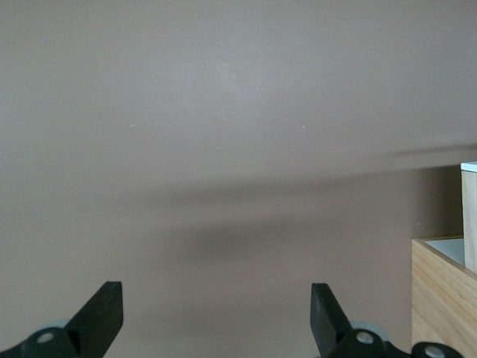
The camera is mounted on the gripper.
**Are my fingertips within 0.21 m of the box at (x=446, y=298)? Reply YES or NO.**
NO

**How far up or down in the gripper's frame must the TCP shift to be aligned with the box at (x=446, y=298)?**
0.149 m down

